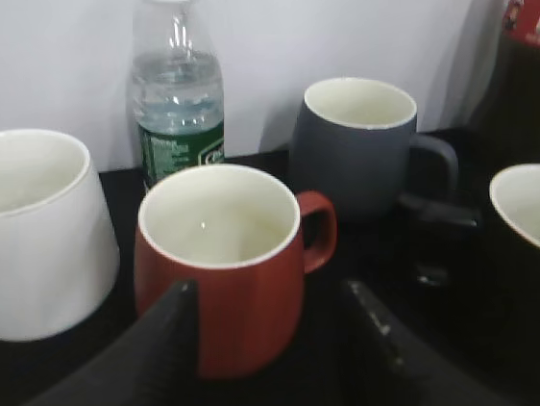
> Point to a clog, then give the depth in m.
Not visible
